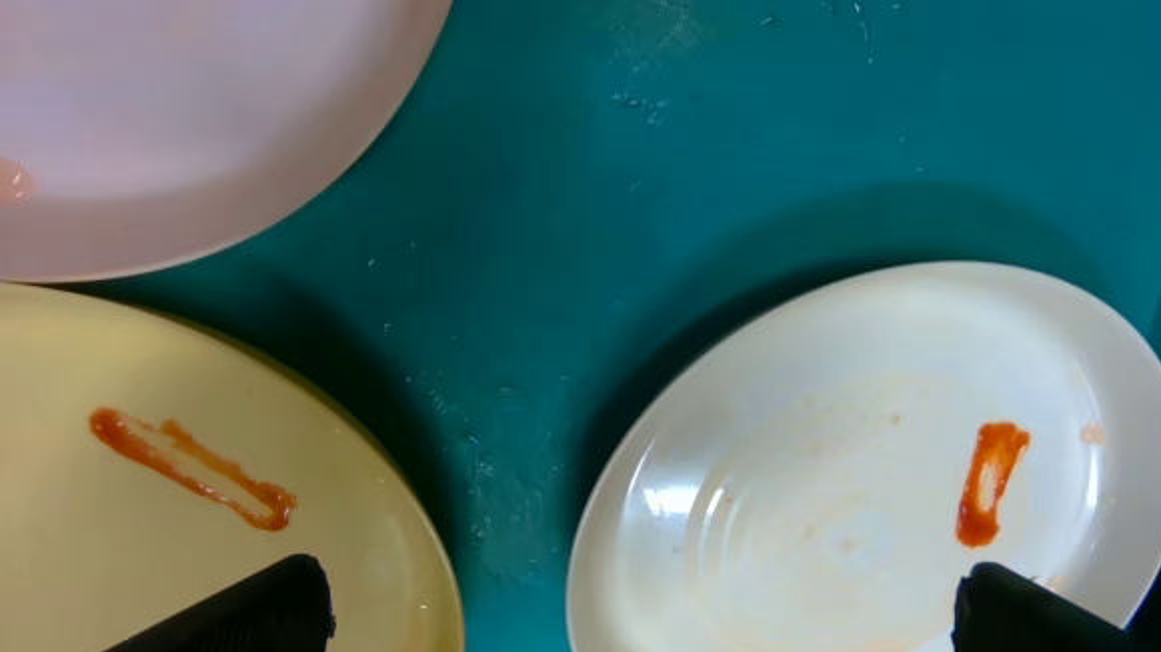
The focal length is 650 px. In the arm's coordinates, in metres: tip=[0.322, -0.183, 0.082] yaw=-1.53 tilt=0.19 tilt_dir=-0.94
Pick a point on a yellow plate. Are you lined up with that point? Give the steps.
Yellow plate: pixel (123, 549)
Going straight down, the gripper lands at: (590, 377)
Gap right in the picture ≈ -0.125 m
Gap up in the picture ≈ -0.043 m
Picture right, in the arm's axes = (cos(yaw), sin(yaw)) = (cos(-1.53), sin(-1.53)) = (0.041, -0.999)
Picture up, in the arm's axes = (-sin(yaw), cos(yaw)) = (0.999, 0.041)
Move = gap right × picture right + gap up × picture up = -0.125 × (0.041, -0.999) + (-0.043) × (0.999, 0.041) = (-0.048, 0.123) m
Goal = tip + move = (0.322, -0.183) + (-0.048, 0.123) = (0.274, -0.060) m
Distance to move = √((-0.048)² + 0.123²) = 0.132 m
Lined up (within 0.02 m)? 0.132 ≥ 0.02, so no
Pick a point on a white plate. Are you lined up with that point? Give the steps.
White plate: pixel (771, 563)
Going straight down, the gripper lands at: (590, 377)
Gap right in the picture ≈ 0.055 m
Gap up in the picture ≈ -0.064 m
Picture right, in the arm's axes = (cos(yaw), sin(yaw)) = (cos(-1.53), sin(-1.53)) = (0.041, -0.999)
Picture up, in the arm's axes = (-sin(yaw), cos(yaw)) = (0.999, 0.041)
Move = gap right × picture right + gap up × picture up = 0.055 × (0.041, -0.999) + (-0.064) × (0.999, 0.041) = (-0.062, -0.058) m
Goal = tip + move = (0.322, -0.183) + (-0.062, -0.058) = (0.260, -0.241) m
Distance to move = √((-0.062)² + (-0.058)²) = 0.085 m
Lined up (within 0.02 m)? 0.085 ≥ 0.02, so no
